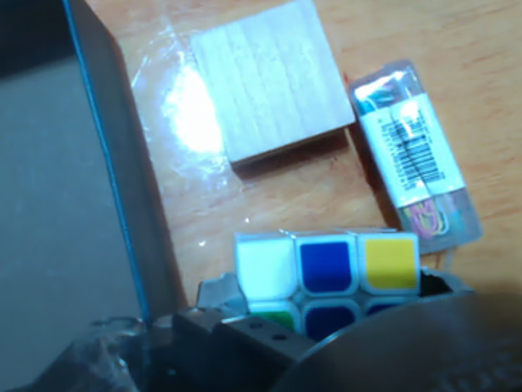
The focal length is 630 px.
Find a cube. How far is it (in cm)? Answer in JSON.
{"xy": [326, 250], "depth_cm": 16.6}
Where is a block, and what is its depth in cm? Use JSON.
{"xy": [270, 75], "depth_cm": 23.1}
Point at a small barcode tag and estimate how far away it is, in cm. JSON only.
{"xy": [404, 132], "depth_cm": 22.5}
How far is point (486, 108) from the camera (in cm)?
27.6
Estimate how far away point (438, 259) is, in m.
0.270
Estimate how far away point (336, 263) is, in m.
0.166
